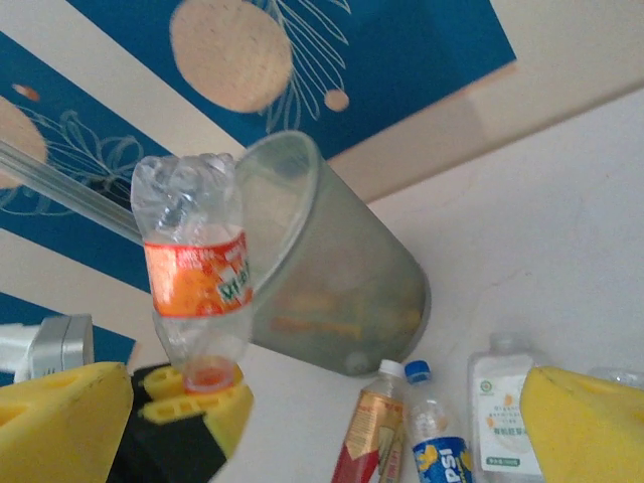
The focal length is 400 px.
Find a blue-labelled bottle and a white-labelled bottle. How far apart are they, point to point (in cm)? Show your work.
Blue-labelled bottle: at (441, 455), depth: about 39.7 cm
White-labelled bottle: at (504, 458), depth: about 36.4 cm
Offset in the image plane: about 5.1 cm
Depth offset = 39.7 - 36.4 = 3.3 cm
Distance = sqrt(offset in the image plane^2 + depth offset^2) = sqrt(5.1^2 + 3.3^2) = 6.1 cm
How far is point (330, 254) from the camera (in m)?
0.398
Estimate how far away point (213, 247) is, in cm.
20.8
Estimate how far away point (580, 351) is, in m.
0.410
